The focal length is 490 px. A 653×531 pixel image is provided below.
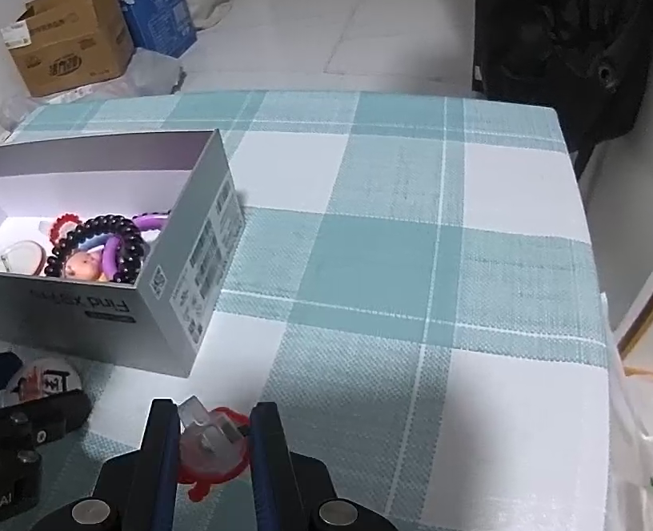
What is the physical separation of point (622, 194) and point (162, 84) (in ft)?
3.46

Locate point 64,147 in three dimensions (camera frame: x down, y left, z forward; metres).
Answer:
(-0.067, 0.140, 0.237)

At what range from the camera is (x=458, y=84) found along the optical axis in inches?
43.94

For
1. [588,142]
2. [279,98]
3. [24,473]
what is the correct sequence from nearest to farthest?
1. [24,473]
2. [279,98]
3. [588,142]

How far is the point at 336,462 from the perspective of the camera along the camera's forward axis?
0.573 ft

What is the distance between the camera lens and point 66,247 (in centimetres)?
21.3

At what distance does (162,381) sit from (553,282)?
7.35 inches

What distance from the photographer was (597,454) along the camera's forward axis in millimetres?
164

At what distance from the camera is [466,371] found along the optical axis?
0.640ft

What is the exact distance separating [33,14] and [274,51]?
2.195ft

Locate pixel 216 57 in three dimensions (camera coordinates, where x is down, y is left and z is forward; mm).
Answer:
(-608, 294, 1319)

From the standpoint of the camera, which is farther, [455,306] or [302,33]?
[302,33]

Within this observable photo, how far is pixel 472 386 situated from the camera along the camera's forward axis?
0.19 meters

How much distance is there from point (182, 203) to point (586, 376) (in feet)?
0.60

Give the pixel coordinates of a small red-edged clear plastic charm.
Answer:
(214,442)

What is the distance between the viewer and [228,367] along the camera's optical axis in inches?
8.07

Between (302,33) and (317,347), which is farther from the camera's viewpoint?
(302,33)

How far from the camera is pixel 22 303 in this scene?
180mm
